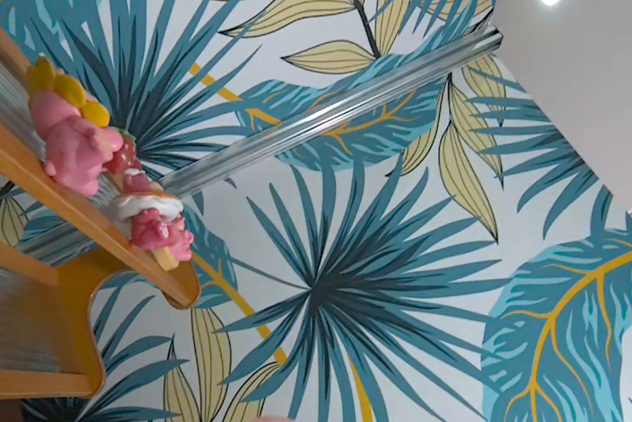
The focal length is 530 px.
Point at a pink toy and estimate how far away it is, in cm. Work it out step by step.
Location: (82, 145)
Edges: (46, 172), (82, 115)
Apparent span = sqrt((82 - 46)^2 + (172 - 115)^2) = 67 px
Physical span ≈ 3.2 cm
Distance = focal length * physical span / apparent span = 530 * 3.2 / 67 = 25.3 cm
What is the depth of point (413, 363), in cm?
76.2
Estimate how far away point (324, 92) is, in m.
0.918
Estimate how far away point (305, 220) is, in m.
0.874
